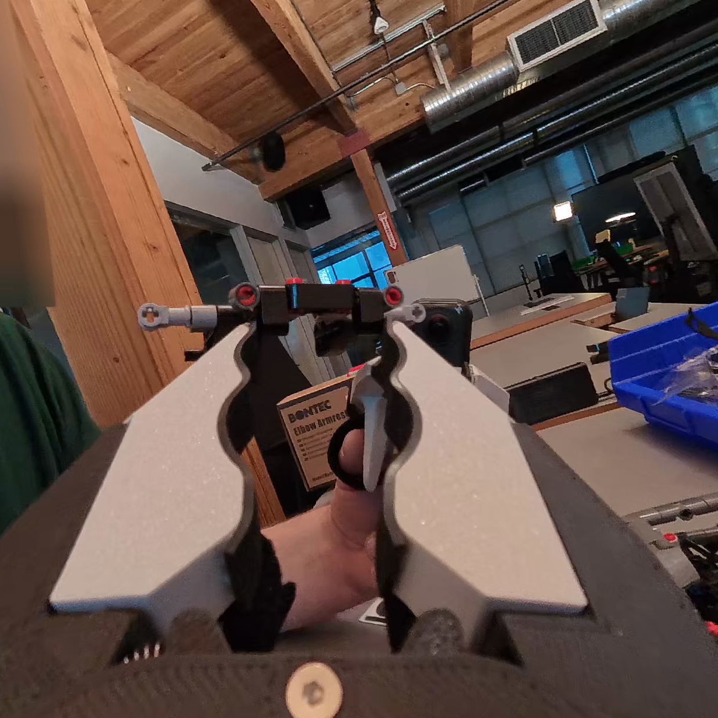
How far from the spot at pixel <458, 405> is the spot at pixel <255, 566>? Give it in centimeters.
Roughly 5.1 centimeters.
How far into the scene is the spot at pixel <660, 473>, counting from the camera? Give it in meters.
Roughly 0.440 meters.
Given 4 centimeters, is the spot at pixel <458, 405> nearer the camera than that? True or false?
False.
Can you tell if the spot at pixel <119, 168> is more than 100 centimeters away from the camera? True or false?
False.
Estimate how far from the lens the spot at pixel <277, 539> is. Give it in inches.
Roughly 13.8 inches.
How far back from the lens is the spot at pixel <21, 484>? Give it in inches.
Roughly 11.8 inches.
